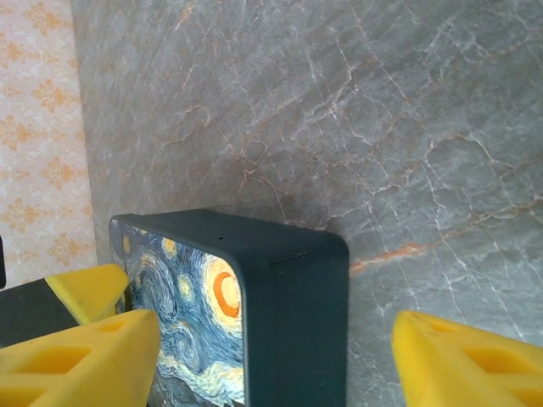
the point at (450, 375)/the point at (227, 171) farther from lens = point at (227, 171)
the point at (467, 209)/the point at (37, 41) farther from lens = point at (37, 41)
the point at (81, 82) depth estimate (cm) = 55.3
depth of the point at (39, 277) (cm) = 57.2
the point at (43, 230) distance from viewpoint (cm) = 58.1
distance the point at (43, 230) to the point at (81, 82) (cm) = 26.6
